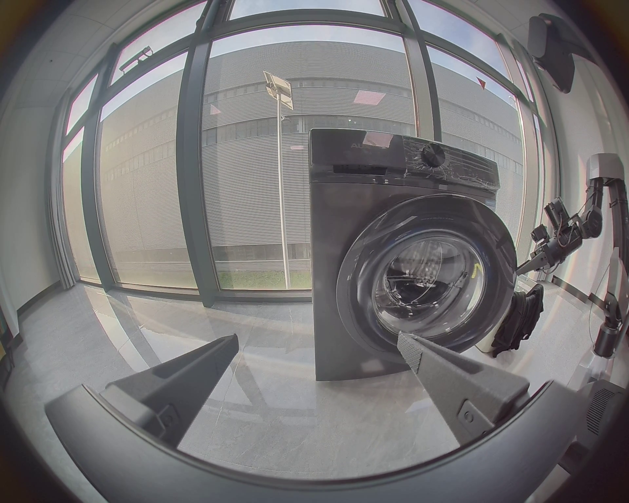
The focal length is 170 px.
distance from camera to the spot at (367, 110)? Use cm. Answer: The spot at (367, 110) sits about 81.8 centimeters away.
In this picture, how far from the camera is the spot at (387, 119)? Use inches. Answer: 32.9 inches from the camera.
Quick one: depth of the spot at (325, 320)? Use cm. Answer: The camera is 46.0 centimeters from the spot at (325, 320).
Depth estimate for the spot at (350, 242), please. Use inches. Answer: The depth is 15.5 inches.
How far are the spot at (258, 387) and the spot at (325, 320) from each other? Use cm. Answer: About 44.3 centimeters, straight-line.
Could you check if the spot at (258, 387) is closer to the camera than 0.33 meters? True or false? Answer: false
